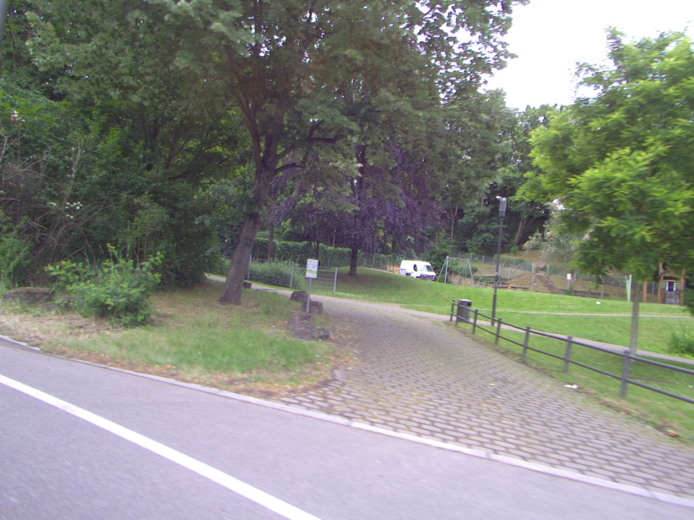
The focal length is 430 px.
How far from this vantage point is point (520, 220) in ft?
198

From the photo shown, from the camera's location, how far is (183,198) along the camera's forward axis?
1270cm

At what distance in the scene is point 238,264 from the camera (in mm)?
11271

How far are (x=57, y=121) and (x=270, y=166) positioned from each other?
6012 mm

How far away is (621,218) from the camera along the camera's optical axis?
28.3 ft

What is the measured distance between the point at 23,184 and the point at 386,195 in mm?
9544

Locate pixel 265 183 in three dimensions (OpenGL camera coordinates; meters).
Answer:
(-2.19, 1.97, -11.47)

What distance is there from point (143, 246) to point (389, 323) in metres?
7.44

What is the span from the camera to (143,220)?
1094 centimetres

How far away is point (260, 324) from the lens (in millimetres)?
9081

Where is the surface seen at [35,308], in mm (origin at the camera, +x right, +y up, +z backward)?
(-5289, -794, -7097)

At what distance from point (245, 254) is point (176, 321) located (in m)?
3.52

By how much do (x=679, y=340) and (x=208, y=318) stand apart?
16827mm

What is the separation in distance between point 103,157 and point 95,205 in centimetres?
164

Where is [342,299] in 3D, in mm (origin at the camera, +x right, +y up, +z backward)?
(-228, -1854, -20893)

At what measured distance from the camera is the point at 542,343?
12.5 meters

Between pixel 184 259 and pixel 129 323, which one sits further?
pixel 184 259

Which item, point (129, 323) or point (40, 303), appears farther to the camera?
point (40, 303)

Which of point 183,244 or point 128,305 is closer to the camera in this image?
point 128,305

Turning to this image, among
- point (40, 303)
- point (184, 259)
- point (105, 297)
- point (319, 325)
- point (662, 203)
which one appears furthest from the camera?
point (184, 259)

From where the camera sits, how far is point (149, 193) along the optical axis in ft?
39.5

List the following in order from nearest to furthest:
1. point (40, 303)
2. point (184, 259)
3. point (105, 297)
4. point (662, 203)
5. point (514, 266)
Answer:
point (105, 297) < point (40, 303) < point (662, 203) < point (184, 259) < point (514, 266)

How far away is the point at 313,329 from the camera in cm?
818
